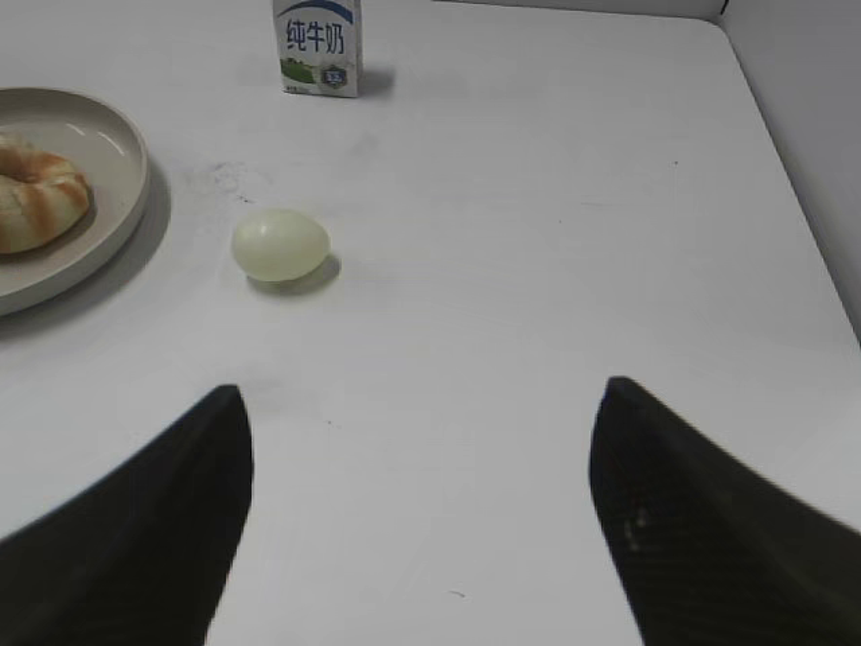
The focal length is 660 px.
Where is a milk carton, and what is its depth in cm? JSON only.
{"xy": [319, 45], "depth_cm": 51.3}
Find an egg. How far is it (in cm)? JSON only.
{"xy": [280, 245], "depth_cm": 36.9}
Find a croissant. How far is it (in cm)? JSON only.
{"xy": [34, 202], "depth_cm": 39.8}
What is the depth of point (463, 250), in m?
0.44
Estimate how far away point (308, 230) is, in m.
0.38
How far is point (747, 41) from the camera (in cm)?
60.6
